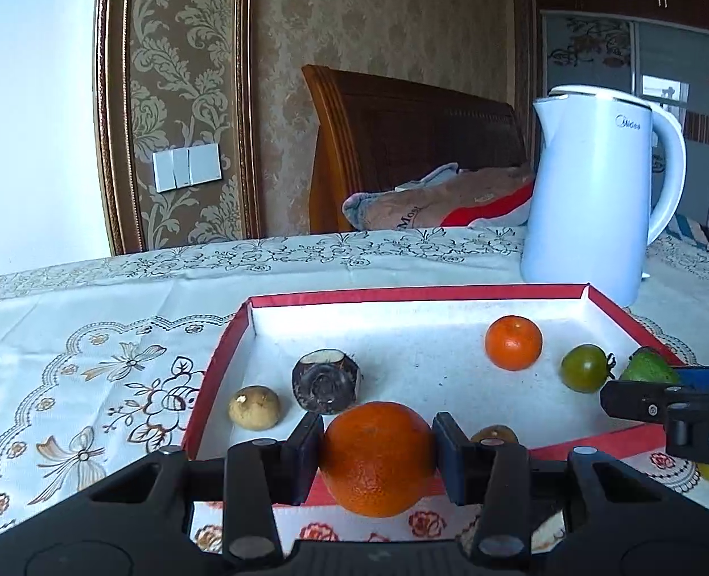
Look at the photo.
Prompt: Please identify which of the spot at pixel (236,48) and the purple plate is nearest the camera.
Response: No purple plate in view.

Prompt: Find a white kettle. Give the pixel, then the depth in mm.
Response: (598,192), 377 mm

Prompt: Where in the image can you see a dark root chunk?
Response: (326,381)

Prompt: How far does the camera sit from the spot at pixel (593,321), in mm?
Response: About 352 mm.

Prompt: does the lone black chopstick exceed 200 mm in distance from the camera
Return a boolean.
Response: Lone black chopstick not visible.

Prompt: The red-edged tray at (416,298) nearer to the lens than the spot at pixel (455,154)? Return a boolean.
Response: True

Prompt: At which pixel can you see a green tomato, and how far away, in mm?
Response: (585,368), 255 mm

